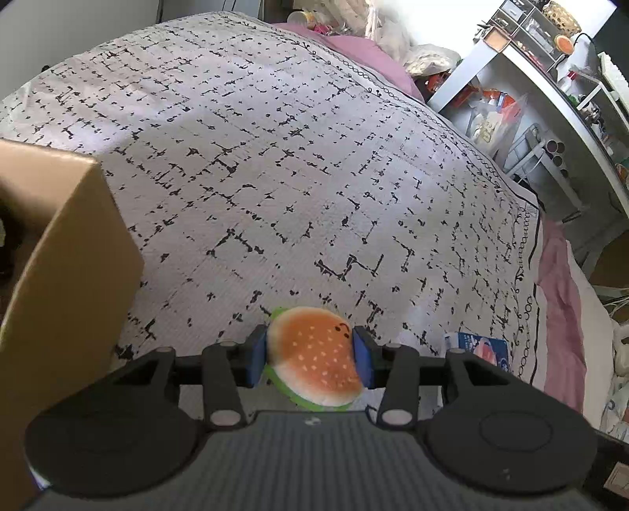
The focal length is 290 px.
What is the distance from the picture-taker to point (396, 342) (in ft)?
0.635

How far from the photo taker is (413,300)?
216 millimetres

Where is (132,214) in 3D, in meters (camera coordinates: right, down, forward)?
(-0.124, -0.033, 0.174)

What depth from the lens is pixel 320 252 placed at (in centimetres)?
20.7

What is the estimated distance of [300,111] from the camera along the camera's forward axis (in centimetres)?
30.0

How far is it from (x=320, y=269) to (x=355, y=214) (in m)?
0.065

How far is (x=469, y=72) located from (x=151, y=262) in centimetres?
62.8

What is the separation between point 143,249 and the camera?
165mm

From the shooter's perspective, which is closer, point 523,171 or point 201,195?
point 201,195

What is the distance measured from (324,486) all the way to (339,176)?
24.6 centimetres

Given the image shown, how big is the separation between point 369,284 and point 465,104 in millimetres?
814

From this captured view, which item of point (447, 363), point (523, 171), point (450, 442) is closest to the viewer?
point (450, 442)

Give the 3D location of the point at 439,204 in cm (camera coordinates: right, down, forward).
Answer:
(13.8, -6.2, 29.0)

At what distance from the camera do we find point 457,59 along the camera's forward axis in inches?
20.90

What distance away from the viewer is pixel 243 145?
9.47 inches

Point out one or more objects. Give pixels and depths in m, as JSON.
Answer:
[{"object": "brown cardboard box", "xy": [67, 283], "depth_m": 0.076}]

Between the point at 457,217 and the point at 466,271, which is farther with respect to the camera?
the point at 457,217

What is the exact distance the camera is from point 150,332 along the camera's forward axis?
0.144 metres
